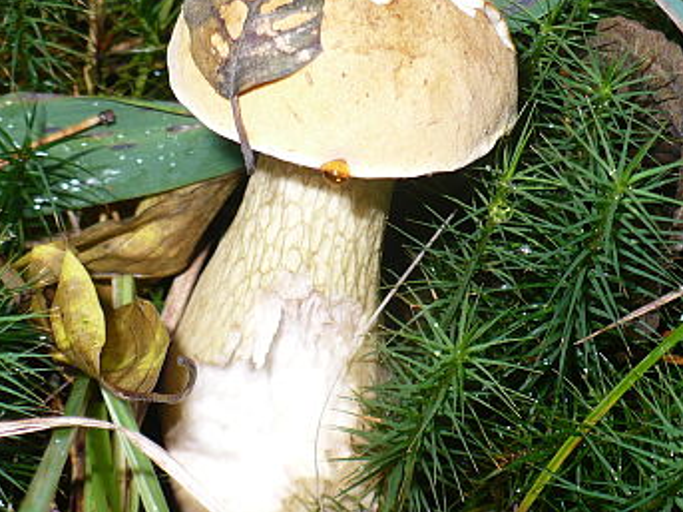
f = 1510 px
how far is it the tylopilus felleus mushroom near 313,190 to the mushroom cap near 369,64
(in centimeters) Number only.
4.5
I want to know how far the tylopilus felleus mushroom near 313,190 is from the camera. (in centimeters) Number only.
33.4
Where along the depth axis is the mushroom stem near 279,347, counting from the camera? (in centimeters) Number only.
34.7
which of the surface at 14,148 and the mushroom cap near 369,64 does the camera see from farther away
surface at 14,148
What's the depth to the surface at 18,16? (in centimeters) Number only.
38.2
